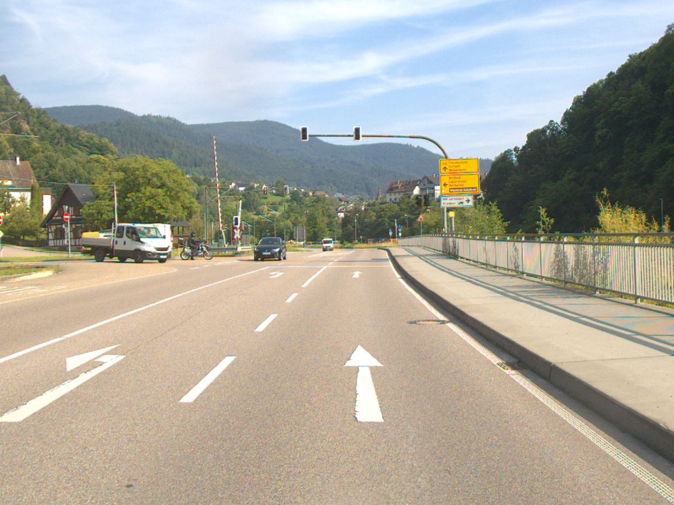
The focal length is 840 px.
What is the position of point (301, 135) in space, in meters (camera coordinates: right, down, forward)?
(-1.97, -6.27, 47.14)

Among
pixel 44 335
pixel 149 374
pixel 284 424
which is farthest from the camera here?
pixel 44 335

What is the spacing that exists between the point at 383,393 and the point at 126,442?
9.06 feet

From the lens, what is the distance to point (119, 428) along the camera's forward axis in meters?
6.94

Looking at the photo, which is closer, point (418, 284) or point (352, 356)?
point (352, 356)

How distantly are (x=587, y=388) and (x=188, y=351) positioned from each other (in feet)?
18.7

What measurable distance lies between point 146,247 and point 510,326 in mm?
38452

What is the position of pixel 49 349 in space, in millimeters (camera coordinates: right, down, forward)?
(-3961, 1275, 11784)

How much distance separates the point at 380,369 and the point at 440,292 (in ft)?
35.9

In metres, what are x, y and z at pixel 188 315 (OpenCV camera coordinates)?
(-2.96, 1.19, 16.93)

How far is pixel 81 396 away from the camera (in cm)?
824

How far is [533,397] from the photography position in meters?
8.07

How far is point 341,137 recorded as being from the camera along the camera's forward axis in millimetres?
47297

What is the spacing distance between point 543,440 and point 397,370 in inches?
140

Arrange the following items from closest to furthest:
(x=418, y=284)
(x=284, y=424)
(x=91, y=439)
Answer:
(x=91, y=439) → (x=284, y=424) → (x=418, y=284)

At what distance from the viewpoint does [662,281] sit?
13.5 metres

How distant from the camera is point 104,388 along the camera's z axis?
8.69 m

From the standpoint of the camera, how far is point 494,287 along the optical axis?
2137cm

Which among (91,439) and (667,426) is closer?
(667,426)

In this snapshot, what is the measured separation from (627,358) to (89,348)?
7.25 metres

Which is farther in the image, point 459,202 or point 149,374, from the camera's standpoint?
point 459,202

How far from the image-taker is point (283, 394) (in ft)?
27.1

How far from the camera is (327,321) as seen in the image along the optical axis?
15501 millimetres
